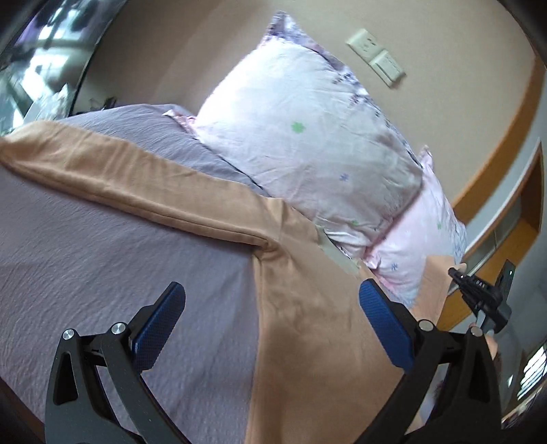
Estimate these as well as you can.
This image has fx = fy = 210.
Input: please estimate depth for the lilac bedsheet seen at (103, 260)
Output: 12.3cm
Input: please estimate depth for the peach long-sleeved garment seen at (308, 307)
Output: 25.3cm
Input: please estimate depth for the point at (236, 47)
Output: 42.6cm
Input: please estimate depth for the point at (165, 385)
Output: 9.5cm
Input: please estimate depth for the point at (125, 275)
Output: 13.1cm
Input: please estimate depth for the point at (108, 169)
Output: 17.5cm
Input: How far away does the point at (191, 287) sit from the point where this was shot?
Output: 17.2cm
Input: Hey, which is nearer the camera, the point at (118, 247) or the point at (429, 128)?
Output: the point at (118, 247)
